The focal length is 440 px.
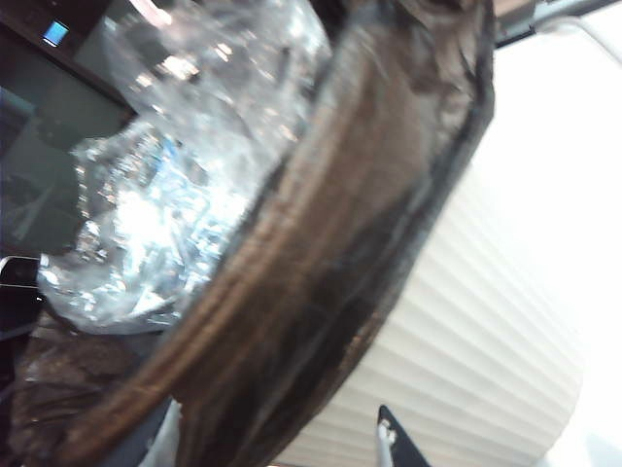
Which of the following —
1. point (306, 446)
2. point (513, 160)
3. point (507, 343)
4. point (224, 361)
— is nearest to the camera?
point (224, 361)

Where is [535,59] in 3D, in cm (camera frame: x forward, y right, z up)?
(44.2, 21.8, 17.1)

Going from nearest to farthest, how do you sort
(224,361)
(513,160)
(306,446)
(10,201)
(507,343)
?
(224,361) → (306,446) → (507,343) → (513,160) → (10,201)

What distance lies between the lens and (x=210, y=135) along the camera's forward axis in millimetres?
195

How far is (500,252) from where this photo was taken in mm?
195

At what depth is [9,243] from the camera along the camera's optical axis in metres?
2.492

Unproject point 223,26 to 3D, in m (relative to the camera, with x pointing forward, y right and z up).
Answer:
(0.195, -0.041, 0.090)

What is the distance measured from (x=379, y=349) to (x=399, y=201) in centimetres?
5.6

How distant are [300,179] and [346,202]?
0.014 m

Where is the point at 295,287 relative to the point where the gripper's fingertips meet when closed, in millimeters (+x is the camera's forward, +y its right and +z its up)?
(22, 3, 22)

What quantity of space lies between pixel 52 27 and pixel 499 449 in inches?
129.39

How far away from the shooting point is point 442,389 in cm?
18.1

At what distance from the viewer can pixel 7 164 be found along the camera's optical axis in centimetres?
251.4

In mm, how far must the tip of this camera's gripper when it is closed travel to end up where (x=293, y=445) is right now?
77

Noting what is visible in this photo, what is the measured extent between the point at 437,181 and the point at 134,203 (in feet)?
0.490

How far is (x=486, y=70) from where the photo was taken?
0.170 metres

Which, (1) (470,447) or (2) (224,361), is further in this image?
(1) (470,447)

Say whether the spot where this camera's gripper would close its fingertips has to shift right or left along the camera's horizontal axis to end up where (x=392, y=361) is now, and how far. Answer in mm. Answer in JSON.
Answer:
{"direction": "right", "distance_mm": 36}

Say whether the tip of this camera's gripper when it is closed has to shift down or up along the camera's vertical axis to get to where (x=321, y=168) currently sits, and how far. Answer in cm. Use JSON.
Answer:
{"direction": "up", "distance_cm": 5.4}

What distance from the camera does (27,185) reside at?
255.8 centimetres

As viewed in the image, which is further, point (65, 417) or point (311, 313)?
point (65, 417)

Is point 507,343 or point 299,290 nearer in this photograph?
point 299,290

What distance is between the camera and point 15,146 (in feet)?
8.333

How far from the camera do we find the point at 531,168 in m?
0.381

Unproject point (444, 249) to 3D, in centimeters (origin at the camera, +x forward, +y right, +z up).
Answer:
(16.3, 4.7, -0.6)

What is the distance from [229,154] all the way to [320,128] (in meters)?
0.083

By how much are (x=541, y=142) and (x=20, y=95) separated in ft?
9.861
